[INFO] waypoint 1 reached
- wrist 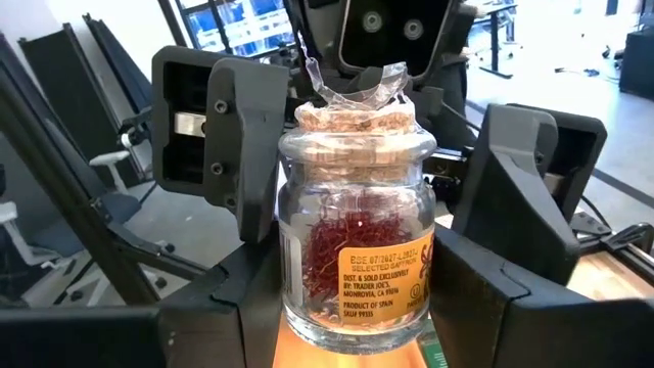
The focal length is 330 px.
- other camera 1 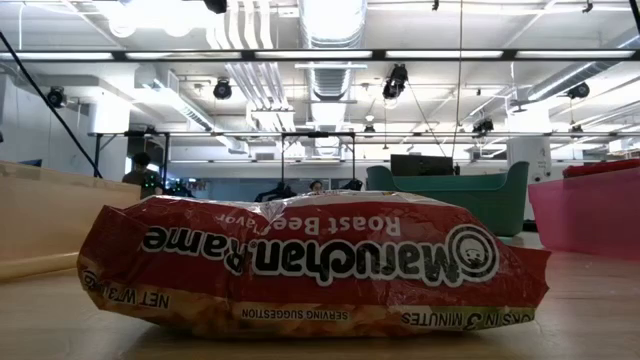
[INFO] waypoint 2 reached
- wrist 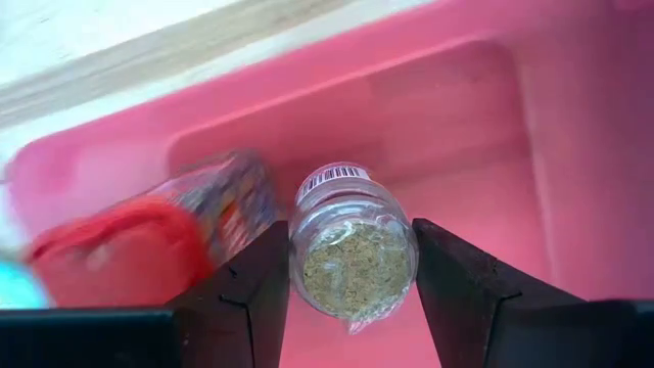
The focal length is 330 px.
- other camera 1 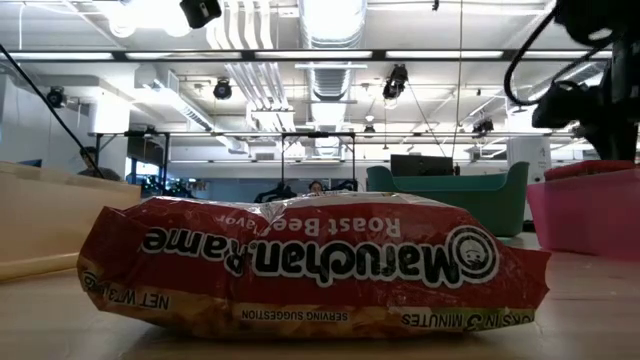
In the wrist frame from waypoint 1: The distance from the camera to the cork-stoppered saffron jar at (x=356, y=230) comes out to 0.07 m.
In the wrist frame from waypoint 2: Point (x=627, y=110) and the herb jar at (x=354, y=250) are 0.14 m apart.
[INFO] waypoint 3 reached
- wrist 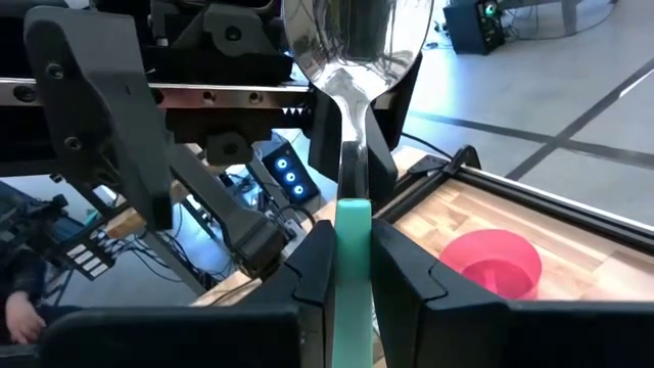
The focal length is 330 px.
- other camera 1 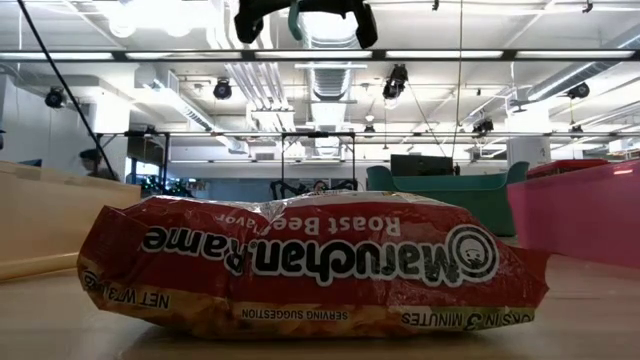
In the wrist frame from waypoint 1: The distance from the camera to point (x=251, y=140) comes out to 0.09 m.
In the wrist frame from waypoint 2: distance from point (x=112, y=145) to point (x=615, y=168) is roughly 0.23 m
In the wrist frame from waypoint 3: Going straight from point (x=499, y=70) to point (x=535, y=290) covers 2.89 m.
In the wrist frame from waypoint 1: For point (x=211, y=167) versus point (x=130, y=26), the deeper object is point (x=130, y=26).
